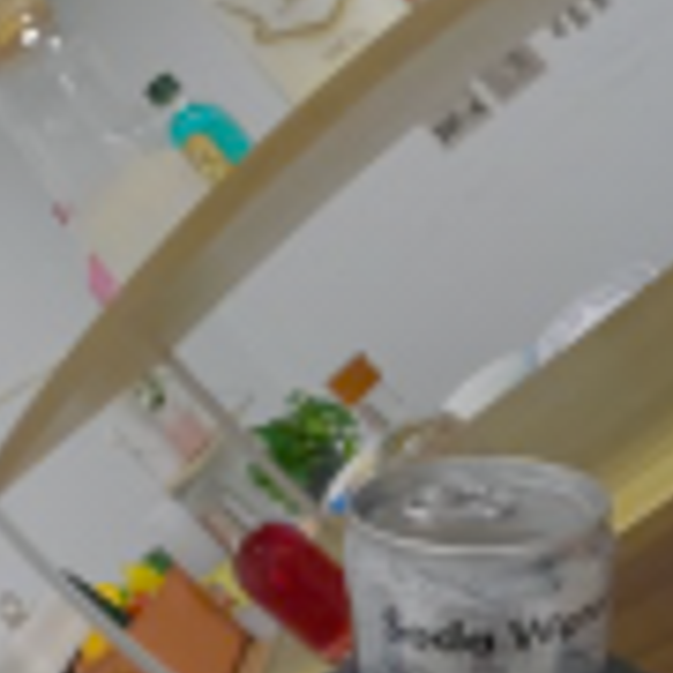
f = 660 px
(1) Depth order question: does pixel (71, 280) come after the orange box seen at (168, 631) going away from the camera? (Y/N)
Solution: Y
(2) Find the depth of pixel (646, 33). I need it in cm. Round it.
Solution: 169 centimeters
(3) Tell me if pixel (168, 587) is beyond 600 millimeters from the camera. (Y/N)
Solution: Y
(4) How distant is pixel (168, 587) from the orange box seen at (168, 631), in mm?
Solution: 60 millimeters
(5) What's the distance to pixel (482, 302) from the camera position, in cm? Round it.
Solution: 204 centimeters
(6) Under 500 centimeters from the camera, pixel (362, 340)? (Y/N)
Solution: Y
